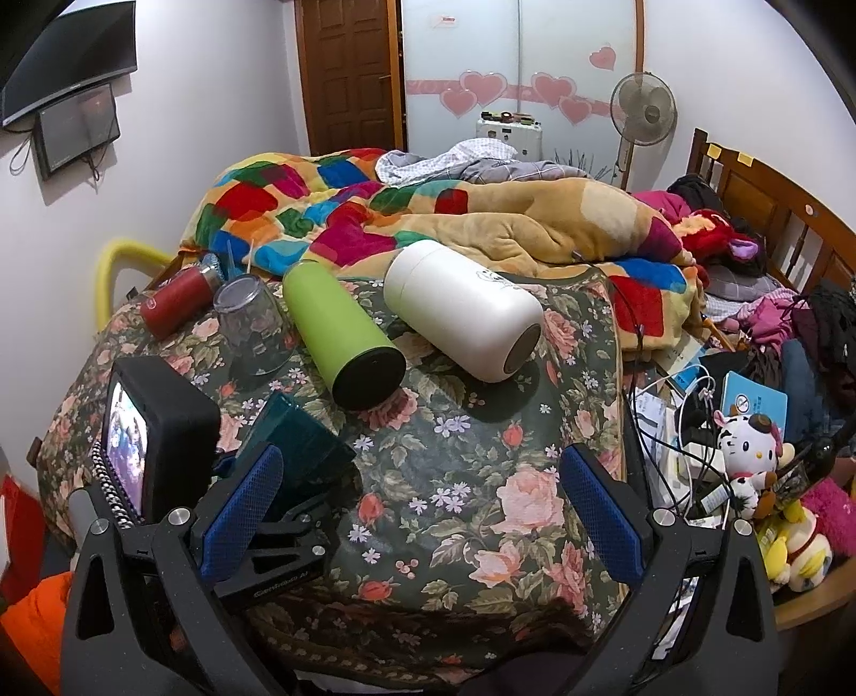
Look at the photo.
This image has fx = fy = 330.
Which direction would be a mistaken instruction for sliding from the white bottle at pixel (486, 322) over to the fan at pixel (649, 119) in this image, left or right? Left
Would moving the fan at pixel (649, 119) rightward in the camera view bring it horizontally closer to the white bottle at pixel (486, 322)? No
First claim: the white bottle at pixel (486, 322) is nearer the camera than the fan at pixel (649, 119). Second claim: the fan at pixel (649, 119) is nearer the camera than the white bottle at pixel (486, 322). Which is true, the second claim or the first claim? The first claim
